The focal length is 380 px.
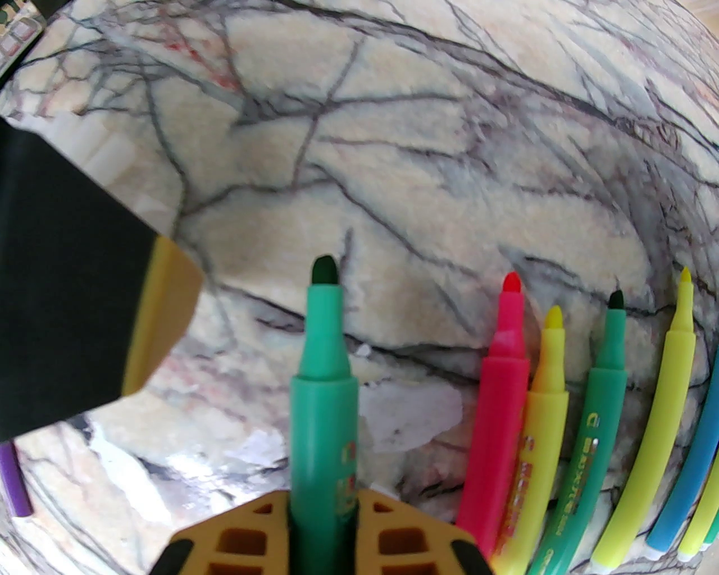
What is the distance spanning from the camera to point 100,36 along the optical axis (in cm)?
17.1

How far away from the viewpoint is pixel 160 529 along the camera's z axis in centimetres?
12.0

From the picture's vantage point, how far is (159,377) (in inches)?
5.04

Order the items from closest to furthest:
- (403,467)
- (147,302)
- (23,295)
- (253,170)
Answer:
(23,295) < (147,302) < (403,467) < (253,170)

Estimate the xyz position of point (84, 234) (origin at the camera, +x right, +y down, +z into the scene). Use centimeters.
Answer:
(-4.0, -0.9, 5.3)

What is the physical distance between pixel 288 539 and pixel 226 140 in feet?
0.443

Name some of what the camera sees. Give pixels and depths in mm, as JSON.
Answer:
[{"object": "bare-tipped green pen", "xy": [323, 370], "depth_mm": 75}]

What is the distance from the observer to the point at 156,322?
2.80 inches

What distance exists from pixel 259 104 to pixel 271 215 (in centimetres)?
4.9

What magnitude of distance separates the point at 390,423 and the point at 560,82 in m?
0.152

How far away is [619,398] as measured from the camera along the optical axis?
86mm

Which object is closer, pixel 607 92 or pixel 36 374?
pixel 36 374

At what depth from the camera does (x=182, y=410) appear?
0.409 ft

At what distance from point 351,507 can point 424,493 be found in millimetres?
48

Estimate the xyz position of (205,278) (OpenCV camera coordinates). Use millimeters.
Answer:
(-42, -4, 129)

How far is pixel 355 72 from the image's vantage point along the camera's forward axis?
0.427 feet

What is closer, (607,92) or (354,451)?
(354,451)

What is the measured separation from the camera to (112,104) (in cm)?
15.4
